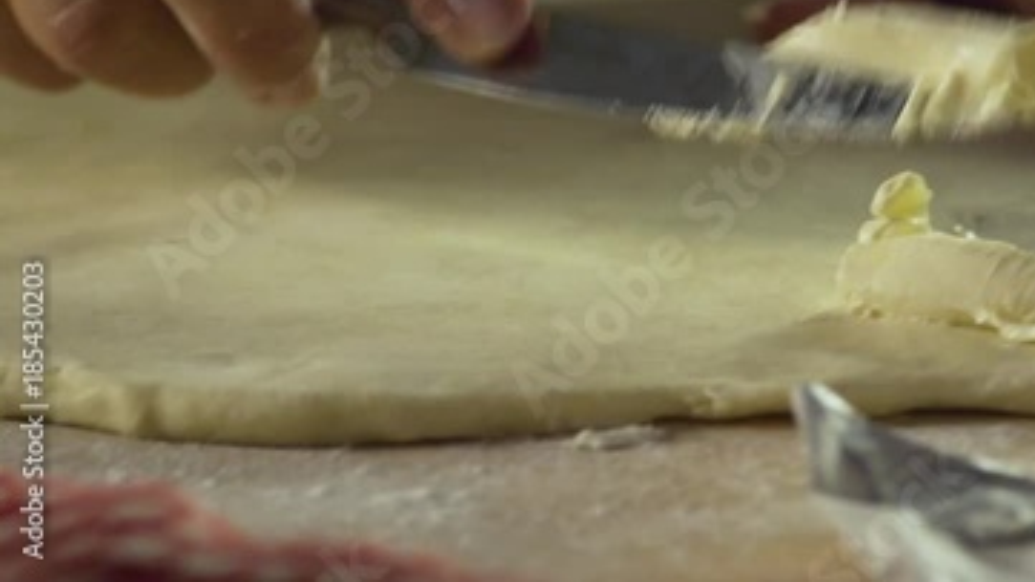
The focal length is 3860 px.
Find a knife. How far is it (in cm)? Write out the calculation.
Pixel: (632, 73)
Edges: (316, 10), (895, 118)
Span in the image = sqrt((895 - 316)^2 + (118 - 10)^2) = 589 px
Actual span: about 10.5 cm
Depth = focal length * actual span / span in the image = 3860 * 10.5 / 589 = 68.8 cm
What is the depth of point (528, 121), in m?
0.79
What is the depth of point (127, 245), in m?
0.70
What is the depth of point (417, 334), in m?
0.64
